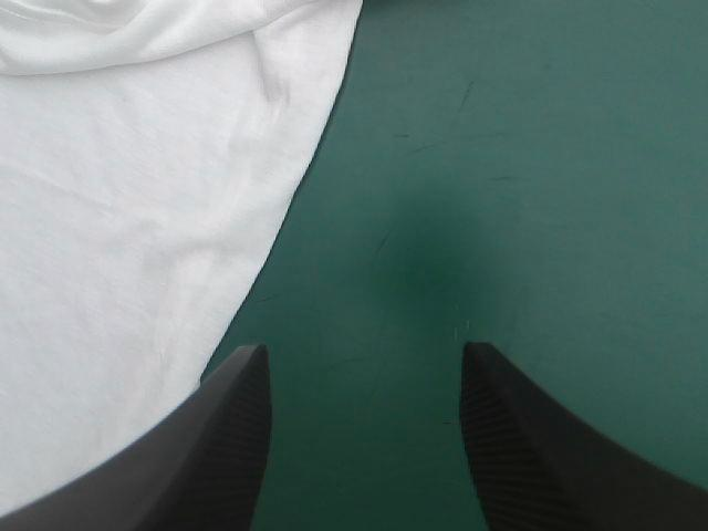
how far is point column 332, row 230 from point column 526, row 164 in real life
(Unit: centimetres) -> 9.9 cm
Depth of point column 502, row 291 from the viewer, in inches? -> 10.5 in
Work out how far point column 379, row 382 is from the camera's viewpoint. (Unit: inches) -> 10.9 in
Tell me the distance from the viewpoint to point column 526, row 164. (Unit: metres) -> 0.262 m
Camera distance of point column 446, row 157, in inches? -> 10.5 in
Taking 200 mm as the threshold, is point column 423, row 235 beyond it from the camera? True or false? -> true
